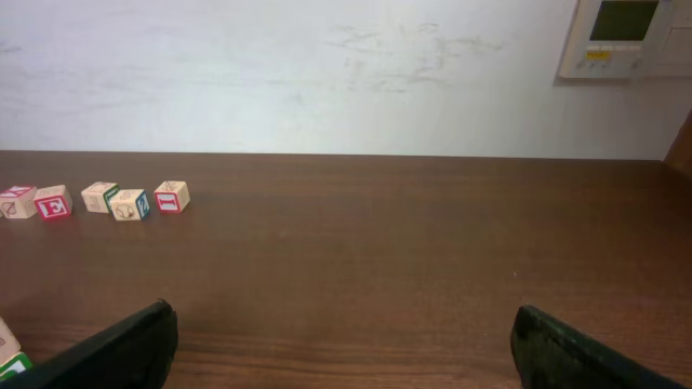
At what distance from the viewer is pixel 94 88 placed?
1.904ft

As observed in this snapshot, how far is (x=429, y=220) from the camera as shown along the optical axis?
0.449m

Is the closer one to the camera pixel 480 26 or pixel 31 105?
pixel 480 26

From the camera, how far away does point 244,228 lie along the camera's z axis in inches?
16.94

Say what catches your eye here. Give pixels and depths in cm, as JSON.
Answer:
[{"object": "red-sided block", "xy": [172, 197], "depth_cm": 44.9}, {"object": "pale block", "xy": [101, 197], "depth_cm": 44.3}]

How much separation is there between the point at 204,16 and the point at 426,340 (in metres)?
0.530

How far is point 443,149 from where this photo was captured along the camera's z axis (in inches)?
24.54

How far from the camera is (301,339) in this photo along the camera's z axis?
0.957 feet

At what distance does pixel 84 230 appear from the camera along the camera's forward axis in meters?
0.422

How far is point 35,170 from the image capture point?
22.35 inches

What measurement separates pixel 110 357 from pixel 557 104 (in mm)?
669

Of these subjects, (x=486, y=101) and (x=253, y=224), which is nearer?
(x=253, y=224)

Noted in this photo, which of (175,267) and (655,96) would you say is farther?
(655,96)

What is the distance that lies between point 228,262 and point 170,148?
35.5 centimetres

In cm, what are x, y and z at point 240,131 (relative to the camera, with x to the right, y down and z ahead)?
(-17.9, -10.9, 61.5)

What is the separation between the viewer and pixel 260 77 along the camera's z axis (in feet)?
1.860

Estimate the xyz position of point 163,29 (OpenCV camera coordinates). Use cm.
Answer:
(-27.4, -25.1, 53.3)

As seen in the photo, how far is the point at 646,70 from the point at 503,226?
361mm
